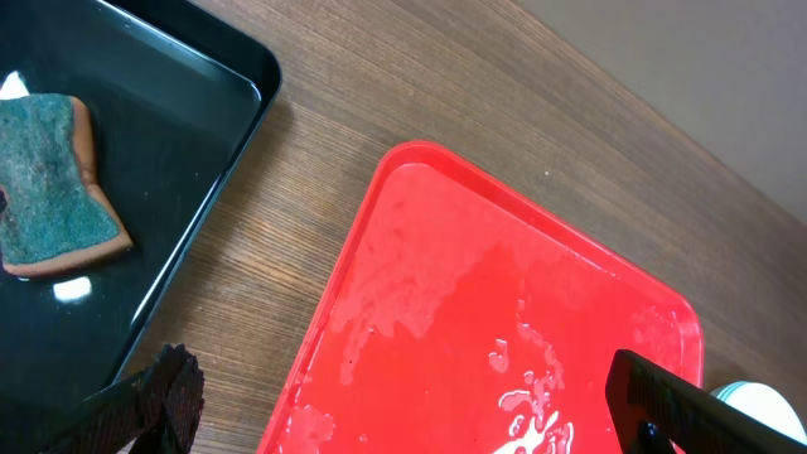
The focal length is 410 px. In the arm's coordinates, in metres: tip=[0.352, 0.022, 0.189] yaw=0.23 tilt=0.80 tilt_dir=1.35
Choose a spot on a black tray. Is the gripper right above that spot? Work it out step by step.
Black tray: at (172, 77)
Where the gripper would land: (278, 344)
Offset right in the picture ≈ -0.086 m
Offset up in the picture ≈ 0.175 m
Picture right, in the arm's axes = (cos(yaw), sin(yaw)) = (cos(0.23), sin(0.23)) = (0.974, 0.228)
Picture up, in the arm's axes = (-sin(yaw), cos(yaw)) = (-0.228, 0.974)
Move = offset right × picture right + offset up × picture up = -0.086 × (0.974, 0.228) + 0.175 × (-0.228, 0.974) = (-0.124, 0.151) m
Target = tip + move = (0.352, 0.022) + (-0.124, 0.151) = (0.228, 0.173) m
Length of the move = √((-0.124)² + 0.151²) = 0.195 m
Lined up (within 0.02 m)? 0.195 ≥ 0.02, so no
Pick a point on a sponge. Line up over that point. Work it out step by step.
Sponge: at (63, 231)
Where the gripper would land: (278, 344)
Offset right in the picture ≈ -0.117 m
Offset up in the picture ≈ 0.056 m
Picture right, in the arm's axes = (cos(yaw), sin(yaw)) = (cos(0.23), sin(0.23)) = (0.974, 0.228)
Picture up, in the arm's axes = (-sin(yaw), cos(yaw)) = (-0.228, 0.974)
Move = offset right × picture right + offset up × picture up = -0.117 × (0.974, 0.228) + 0.056 × (-0.228, 0.974) = (-0.127, 0.028) m
Target = tip + move = (0.352, 0.022) + (-0.127, 0.028) = (0.225, 0.050) m
Length of the move = √((-0.127)² + 0.028²) = 0.130 m
Lined up before the move (within 0.02 m)? 0.130 ≥ 0.02, so no
